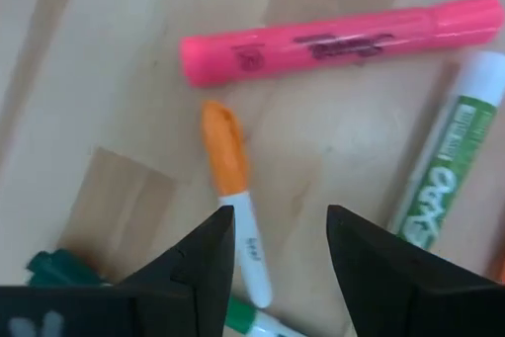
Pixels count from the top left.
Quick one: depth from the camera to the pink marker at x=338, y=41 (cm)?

That's 11.6 centimetres.

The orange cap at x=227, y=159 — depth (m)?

Around 0.125 metres.

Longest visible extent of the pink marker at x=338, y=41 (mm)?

Around 119 millimetres, longest side.

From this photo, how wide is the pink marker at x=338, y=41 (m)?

Close to 0.016 metres.

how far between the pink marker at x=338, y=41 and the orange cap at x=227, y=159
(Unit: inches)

2.4 inches

